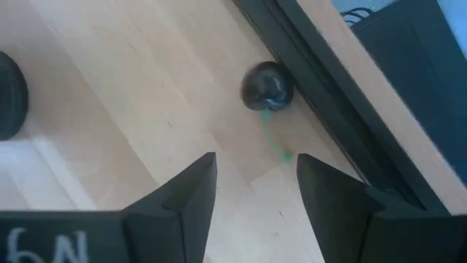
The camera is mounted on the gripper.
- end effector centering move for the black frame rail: Right by 3.2 centimeters and up by 3.4 centimeters.
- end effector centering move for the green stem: Right by 0.9 centimeters and up by 1.0 centimeters.
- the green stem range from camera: 12.3 centimeters.
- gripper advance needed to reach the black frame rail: 0.6 centimeters.
